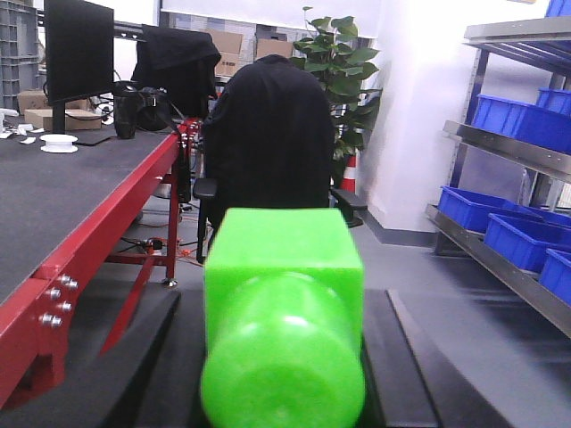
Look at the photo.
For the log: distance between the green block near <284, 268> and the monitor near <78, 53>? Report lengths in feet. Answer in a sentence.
The segment joining the green block near <284, 268> and the monitor near <78, 53> has a length of 5.4 ft.
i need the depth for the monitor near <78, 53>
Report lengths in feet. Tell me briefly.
The monitor near <78, 53> sits 5.0 ft from the camera.
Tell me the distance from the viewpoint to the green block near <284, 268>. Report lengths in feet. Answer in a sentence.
In this image, the depth of the green block near <284, 268> is roughly 0.3 ft.
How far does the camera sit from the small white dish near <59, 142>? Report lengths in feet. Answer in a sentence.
Looking through the camera, the small white dish near <59, 142> is about 4.6 ft away.
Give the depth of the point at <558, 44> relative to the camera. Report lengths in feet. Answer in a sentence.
The camera sees the point at <558, 44> at a depth of 6.6 ft.
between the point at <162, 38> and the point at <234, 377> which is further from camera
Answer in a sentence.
Ranking the point at <162, 38> and the point at <234, 377> by depth, the farther comes out as the point at <162, 38>.
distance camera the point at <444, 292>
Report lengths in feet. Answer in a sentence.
The range from the camera to the point at <444, 292> is 8.1 ft.
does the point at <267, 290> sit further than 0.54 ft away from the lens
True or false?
false
